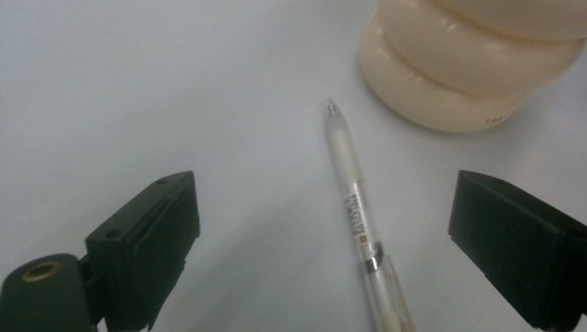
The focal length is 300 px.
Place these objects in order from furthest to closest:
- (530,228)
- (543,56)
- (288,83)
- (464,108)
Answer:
(288,83), (464,108), (543,56), (530,228)

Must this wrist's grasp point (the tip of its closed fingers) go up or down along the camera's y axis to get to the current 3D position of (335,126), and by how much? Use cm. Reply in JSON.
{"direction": "up", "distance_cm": 2.9}

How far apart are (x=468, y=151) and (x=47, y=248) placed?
0.719 ft

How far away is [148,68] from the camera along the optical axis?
177 millimetres

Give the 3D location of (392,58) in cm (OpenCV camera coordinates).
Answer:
(5.1, -5.6, 15.6)

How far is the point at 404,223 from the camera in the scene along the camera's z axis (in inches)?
5.95

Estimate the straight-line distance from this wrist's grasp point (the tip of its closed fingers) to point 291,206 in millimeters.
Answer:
38

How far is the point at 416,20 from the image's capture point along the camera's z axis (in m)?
0.14

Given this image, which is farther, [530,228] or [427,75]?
[427,75]

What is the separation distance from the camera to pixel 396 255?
14.3cm

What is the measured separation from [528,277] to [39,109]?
0.21 m

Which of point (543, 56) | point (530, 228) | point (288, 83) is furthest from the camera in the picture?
point (288, 83)

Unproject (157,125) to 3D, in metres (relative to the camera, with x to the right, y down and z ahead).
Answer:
(-0.073, -0.022, 0.160)

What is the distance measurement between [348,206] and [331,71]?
93 mm

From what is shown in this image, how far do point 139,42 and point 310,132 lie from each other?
0.12m

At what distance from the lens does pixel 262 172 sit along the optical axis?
0.15 metres

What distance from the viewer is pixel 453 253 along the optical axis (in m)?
0.15

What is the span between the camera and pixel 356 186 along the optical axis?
158 mm

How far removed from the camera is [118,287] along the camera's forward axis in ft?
0.20

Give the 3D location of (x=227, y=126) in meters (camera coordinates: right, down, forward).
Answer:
(-0.036, -0.022, 0.165)

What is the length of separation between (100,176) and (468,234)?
154 mm

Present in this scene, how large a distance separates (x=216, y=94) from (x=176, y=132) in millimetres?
33

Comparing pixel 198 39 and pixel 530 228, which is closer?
pixel 530 228

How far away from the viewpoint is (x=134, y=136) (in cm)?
15.5

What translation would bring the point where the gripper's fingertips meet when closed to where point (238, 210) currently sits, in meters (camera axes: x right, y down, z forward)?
(-0.036, 0.014, 0.030)

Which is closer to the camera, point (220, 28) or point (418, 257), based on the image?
point (418, 257)

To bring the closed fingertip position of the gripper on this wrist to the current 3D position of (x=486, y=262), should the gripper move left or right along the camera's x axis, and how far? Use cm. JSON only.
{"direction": "right", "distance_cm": 4.2}
